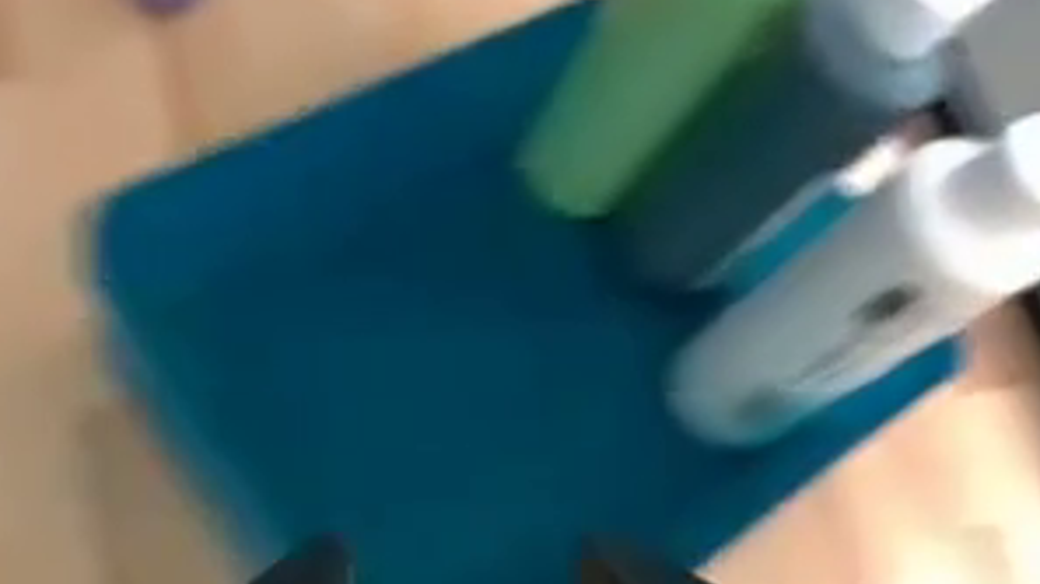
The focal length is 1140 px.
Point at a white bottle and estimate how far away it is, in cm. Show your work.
Pixel: (940, 246)
Opposite edges: (847, 212), (927, 343)
Apparent span = √((927 - 847)² + (343 - 212)²) = 153 px
Actual span ≈ 4.5 cm
Depth = focal length × actual span / apparent span = 1140 × 4.5 / 153 = 33.5 cm
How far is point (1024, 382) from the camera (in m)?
0.489
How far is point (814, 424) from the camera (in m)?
0.425
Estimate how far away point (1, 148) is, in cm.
39.5
